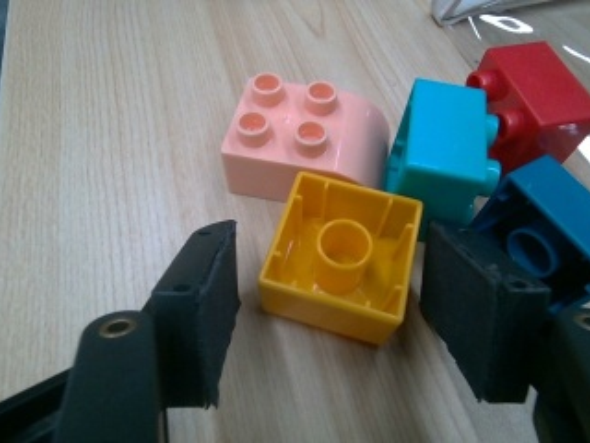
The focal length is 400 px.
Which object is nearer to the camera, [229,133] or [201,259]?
[201,259]

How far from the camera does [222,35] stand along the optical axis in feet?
0.55

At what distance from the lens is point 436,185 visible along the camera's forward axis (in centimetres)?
9.6

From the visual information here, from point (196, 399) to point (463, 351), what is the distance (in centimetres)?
4.9

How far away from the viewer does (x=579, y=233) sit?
84 millimetres

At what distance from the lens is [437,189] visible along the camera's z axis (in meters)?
0.10

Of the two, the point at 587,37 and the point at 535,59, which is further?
the point at 587,37

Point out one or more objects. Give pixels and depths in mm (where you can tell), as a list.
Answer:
- red block [541,98]: 104 mm
- pink block [299,139]: 107 mm
- blue block [568,229]: 85 mm
- yellow block [342,257]
- teal block [443,154]: 95 mm
- table [109,167]: 132 mm

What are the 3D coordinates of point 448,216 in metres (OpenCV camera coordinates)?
(0.037, -0.001, 0.096)

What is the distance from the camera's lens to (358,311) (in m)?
0.09

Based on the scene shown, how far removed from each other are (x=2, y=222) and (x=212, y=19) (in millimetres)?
114

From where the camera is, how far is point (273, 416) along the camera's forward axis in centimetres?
9.5

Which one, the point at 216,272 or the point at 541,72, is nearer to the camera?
the point at 216,272

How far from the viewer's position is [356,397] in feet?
0.32

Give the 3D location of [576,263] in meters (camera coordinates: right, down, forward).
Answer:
(0.063, 0.009, 0.089)

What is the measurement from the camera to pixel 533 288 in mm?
61

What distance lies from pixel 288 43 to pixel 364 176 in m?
0.09
